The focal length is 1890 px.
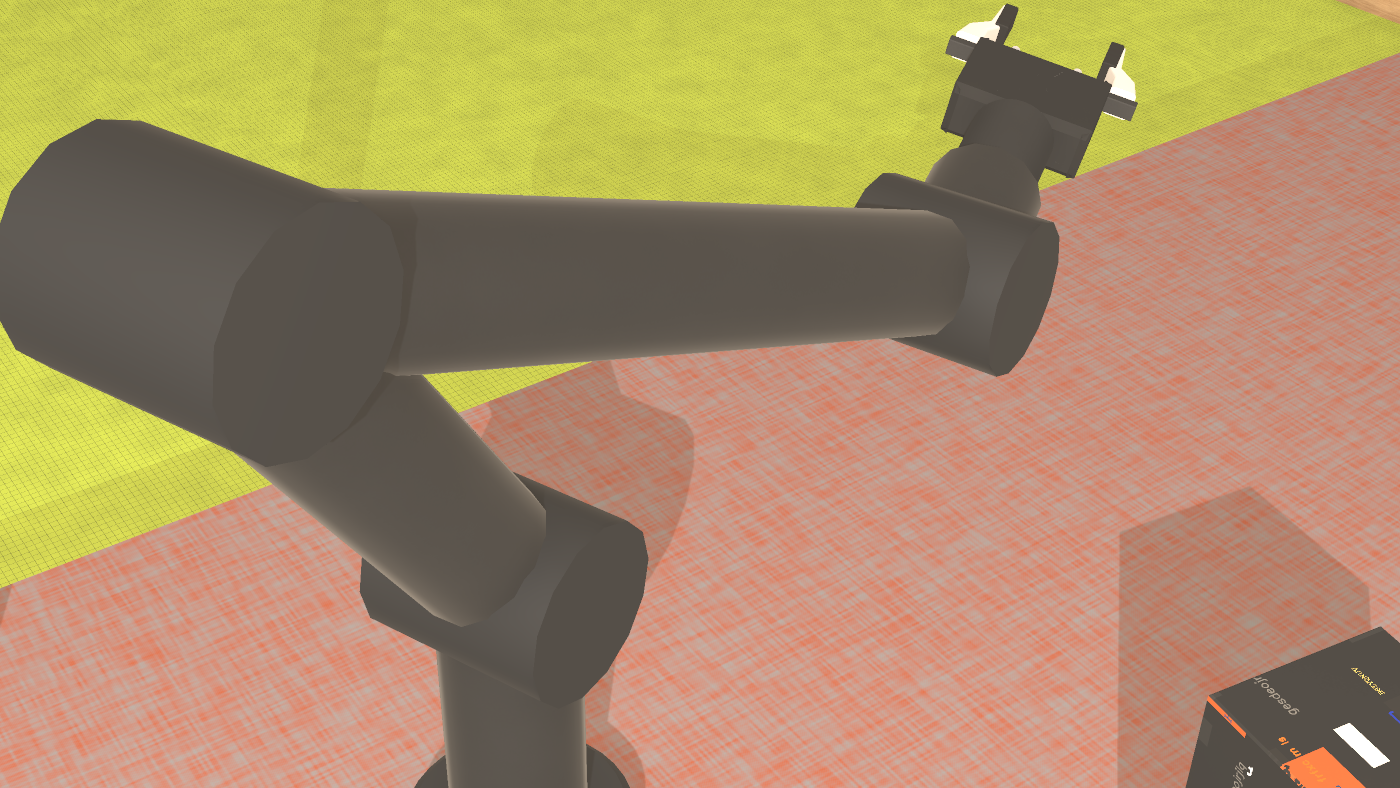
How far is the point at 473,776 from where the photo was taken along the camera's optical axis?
2.376 feet

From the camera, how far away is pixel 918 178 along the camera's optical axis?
117.74 inches

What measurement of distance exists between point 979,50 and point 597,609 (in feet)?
1.396

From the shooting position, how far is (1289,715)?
588 mm

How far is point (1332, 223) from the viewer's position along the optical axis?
122.6cm

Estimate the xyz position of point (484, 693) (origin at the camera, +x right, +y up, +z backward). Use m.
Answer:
(-0.079, -0.110, -0.695)

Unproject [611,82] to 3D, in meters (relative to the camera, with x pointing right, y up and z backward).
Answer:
(-0.152, 0.535, -3.241)

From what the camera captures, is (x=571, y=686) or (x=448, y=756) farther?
(x=448, y=756)

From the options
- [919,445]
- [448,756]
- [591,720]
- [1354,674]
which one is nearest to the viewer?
[1354,674]

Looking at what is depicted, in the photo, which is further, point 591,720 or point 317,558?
point 317,558

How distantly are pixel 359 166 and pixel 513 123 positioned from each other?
0.277 meters

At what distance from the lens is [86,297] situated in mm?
472

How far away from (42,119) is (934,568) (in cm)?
252.2

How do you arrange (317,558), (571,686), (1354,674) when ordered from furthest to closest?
(317,558), (571,686), (1354,674)

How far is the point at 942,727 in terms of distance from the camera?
0.859m

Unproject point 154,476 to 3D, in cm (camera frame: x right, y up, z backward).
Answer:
(-68.1, -10.3, -235.5)

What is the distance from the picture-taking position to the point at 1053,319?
113.0cm

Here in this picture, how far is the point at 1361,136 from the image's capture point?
4.339ft

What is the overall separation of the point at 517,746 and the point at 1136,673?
1.074ft

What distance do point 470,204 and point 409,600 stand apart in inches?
6.84

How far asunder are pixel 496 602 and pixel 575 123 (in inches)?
99.50

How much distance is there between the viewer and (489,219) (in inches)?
22.26
